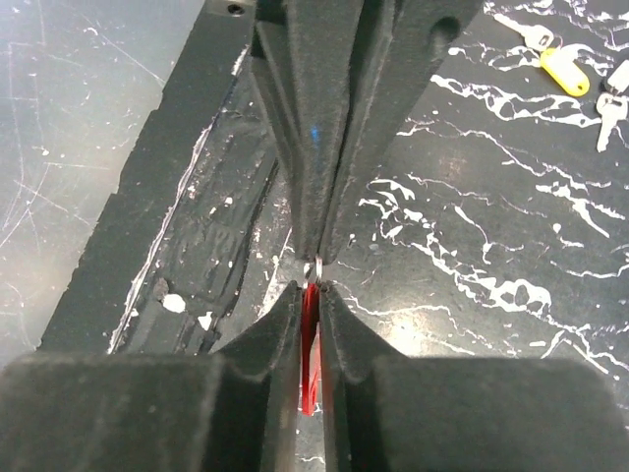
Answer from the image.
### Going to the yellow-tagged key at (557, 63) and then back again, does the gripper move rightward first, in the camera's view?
yes

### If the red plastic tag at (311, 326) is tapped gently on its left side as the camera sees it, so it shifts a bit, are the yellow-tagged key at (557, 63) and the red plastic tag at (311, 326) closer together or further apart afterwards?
closer together

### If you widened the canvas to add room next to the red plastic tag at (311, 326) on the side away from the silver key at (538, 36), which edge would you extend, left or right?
left

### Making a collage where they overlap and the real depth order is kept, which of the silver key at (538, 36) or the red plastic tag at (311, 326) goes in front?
the red plastic tag

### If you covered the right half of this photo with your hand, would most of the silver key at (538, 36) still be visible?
no

